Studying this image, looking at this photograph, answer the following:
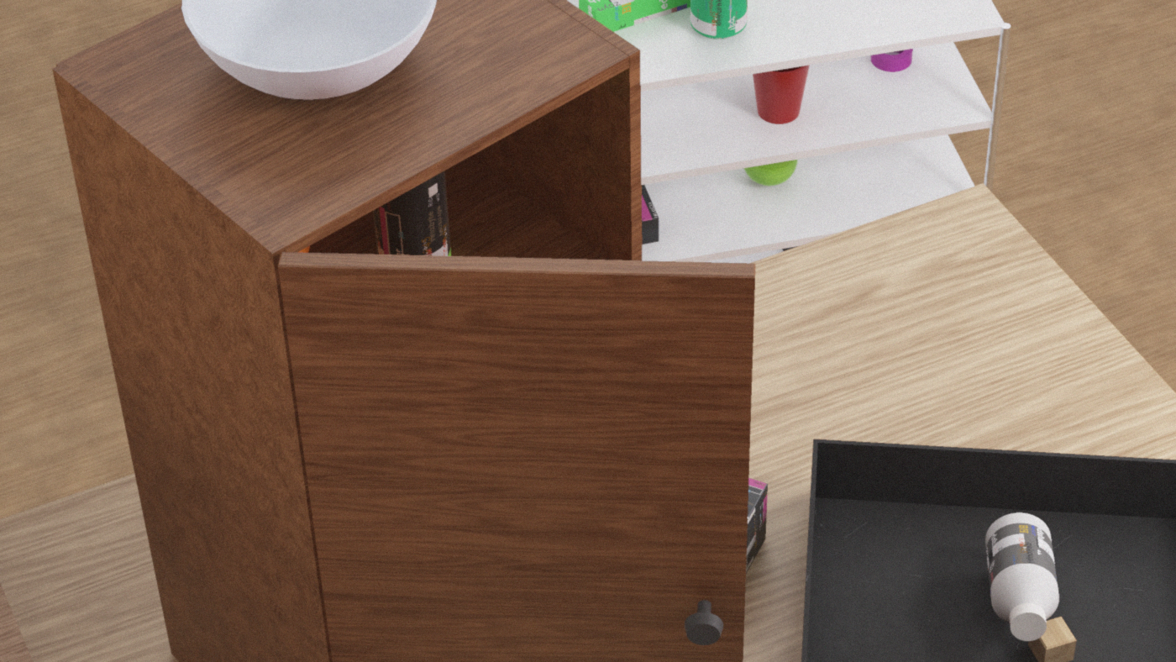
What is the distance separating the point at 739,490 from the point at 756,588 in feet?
1.74

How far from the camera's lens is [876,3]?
310.1 centimetres

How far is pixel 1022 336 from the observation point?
253.2cm

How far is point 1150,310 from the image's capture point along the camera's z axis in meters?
3.75

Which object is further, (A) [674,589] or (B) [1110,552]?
(B) [1110,552]

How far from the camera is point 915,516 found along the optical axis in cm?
236.1

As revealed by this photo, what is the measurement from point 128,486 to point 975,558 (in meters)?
0.78

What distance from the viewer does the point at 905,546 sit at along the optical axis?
233.4 cm

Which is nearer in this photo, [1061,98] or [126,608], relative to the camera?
[126,608]

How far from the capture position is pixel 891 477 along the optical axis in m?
2.35

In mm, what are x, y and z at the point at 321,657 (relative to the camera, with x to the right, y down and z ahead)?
(-201, 246, 1973)

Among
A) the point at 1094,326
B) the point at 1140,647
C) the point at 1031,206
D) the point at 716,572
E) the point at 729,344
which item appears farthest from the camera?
the point at 1031,206

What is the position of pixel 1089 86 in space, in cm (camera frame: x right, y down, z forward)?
(79.1, -38.5, 412.0)

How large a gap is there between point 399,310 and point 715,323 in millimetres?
205

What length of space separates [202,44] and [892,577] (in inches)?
34.20

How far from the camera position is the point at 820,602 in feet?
7.51

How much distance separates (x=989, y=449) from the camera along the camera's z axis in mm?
2320

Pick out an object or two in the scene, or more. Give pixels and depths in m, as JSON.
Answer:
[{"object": "bottle", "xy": [1021, 574], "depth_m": 2.202}, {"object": "bowl", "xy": [307, 41], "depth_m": 1.837}]
